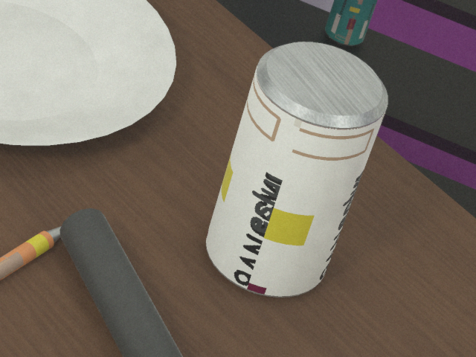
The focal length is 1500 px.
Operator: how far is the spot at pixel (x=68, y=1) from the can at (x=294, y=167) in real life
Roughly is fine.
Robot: approx 265 millimetres
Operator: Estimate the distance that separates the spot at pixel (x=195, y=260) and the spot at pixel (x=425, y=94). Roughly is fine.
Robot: It comes to 1162 millimetres.
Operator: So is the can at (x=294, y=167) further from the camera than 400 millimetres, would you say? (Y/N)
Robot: Y
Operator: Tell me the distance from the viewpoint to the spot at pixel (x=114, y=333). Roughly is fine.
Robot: The spot at pixel (x=114, y=333) sits about 713 millimetres away.
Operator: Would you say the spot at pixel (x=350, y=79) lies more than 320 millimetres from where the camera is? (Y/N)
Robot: Y
